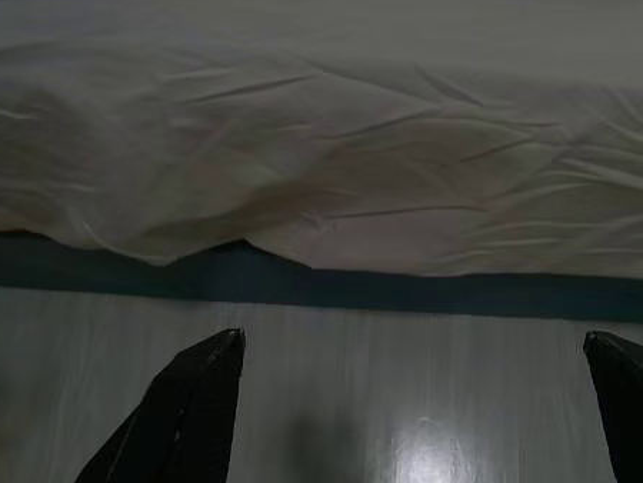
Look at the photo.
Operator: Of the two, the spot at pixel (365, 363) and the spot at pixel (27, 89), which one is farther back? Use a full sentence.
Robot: Comparing the spot at pixel (27, 89) and the spot at pixel (365, 363), the more distant object is the spot at pixel (365, 363).
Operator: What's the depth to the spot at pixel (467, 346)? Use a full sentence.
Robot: Seen from the camera, the spot at pixel (467, 346) lies at a depth of 26.6 in.
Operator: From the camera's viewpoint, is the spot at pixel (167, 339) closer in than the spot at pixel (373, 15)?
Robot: No
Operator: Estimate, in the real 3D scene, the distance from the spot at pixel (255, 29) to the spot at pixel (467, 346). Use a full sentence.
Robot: The spot at pixel (467, 346) lies at a distance from the spot at pixel (255, 29) of about 18.5 in.
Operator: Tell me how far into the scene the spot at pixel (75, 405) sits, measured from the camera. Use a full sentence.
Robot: The distance from the camera to the spot at pixel (75, 405) is 27.6 in.
